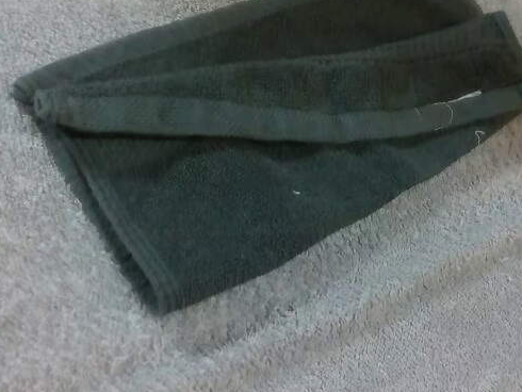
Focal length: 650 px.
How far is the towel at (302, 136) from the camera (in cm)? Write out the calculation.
True size ~ 12.6 cm
Opposite edges: (245, 2), (341, 227)
Apparent size = sqrt((341 - 245)**2 + (227 - 2)**2) = 245 px
Distance from the camera = focal length * true size / apparent size = 650 * 12.6 / 245 = 33.4 cm
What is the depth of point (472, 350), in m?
0.34
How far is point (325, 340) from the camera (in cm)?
30.1
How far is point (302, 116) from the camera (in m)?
0.33
